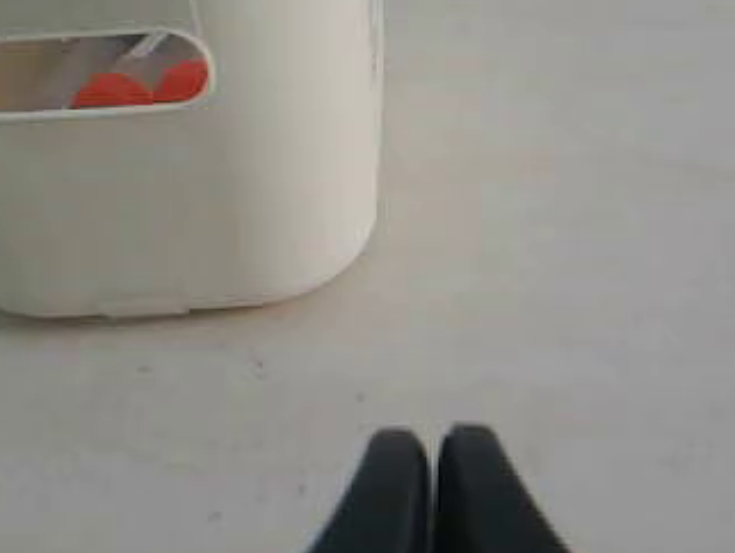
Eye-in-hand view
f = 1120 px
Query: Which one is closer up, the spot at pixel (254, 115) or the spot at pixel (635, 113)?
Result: the spot at pixel (254, 115)
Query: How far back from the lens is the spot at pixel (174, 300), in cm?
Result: 39.7cm
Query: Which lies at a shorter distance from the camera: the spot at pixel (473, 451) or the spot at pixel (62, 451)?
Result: the spot at pixel (473, 451)
